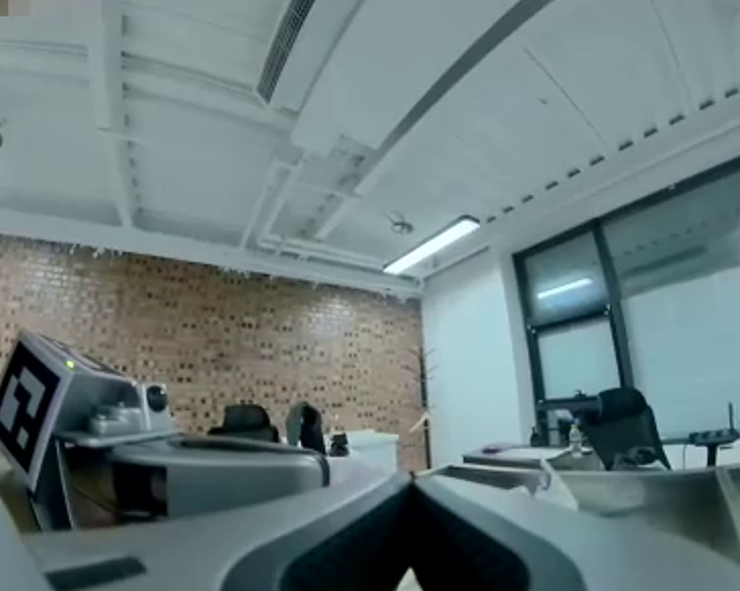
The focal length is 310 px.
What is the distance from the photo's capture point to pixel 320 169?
2450mm

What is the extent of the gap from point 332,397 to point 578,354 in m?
2.628

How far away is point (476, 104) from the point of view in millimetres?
1875

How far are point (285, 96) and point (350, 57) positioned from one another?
430 mm

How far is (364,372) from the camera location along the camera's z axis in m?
3.585

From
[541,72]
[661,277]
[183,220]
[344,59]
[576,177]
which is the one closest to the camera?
[344,59]

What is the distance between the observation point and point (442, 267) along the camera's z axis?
390.3cm

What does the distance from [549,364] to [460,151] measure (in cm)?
225.3

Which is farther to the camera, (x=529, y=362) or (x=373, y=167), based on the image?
(x=529, y=362)

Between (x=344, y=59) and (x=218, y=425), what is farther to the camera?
(x=218, y=425)

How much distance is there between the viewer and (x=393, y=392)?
144.69 inches

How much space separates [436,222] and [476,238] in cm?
53.6

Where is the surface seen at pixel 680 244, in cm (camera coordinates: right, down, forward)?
(268.3, -49.9, 189.0)

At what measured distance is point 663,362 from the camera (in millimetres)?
1888

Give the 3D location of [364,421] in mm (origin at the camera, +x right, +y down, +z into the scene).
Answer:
(-80, 1459, 3393)

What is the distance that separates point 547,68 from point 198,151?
2463 millimetres

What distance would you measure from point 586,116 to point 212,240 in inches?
141.55

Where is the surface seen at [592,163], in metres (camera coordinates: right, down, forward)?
(1.986, -1.249, 2.256)

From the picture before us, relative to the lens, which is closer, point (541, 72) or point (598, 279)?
point (541, 72)

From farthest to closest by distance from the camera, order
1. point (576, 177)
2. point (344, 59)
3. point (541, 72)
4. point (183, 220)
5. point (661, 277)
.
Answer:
point (183, 220) → point (576, 177) → point (661, 277) → point (541, 72) → point (344, 59)

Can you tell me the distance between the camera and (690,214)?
5.969ft

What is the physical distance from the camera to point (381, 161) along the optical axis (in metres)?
2.117

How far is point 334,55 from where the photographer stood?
1.241 metres
